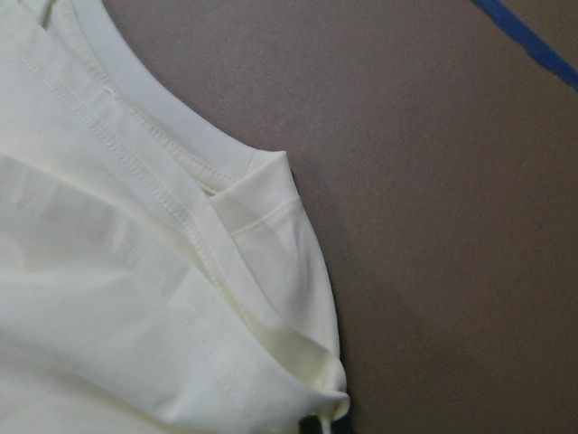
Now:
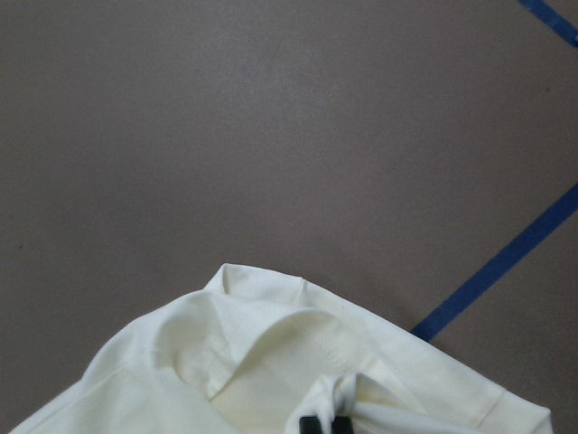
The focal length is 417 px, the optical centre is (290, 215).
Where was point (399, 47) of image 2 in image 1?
out of view
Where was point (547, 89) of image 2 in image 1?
out of view
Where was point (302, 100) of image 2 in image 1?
out of view
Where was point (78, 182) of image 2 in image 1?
out of view
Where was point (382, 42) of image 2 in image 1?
out of view
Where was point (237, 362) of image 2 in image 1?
out of view
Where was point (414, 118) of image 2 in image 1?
out of view
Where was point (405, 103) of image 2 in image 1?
out of view
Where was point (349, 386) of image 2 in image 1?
out of view
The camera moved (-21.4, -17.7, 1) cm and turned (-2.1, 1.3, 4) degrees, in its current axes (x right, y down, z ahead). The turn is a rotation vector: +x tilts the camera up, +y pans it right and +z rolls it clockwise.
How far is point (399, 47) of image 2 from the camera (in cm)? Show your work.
In image 1: out of view, so can't triangulate
Depth by eye ~ 25.0 cm
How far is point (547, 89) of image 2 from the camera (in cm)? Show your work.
In image 1: out of view, so can't triangulate
Depth by eye ~ 23.5 cm
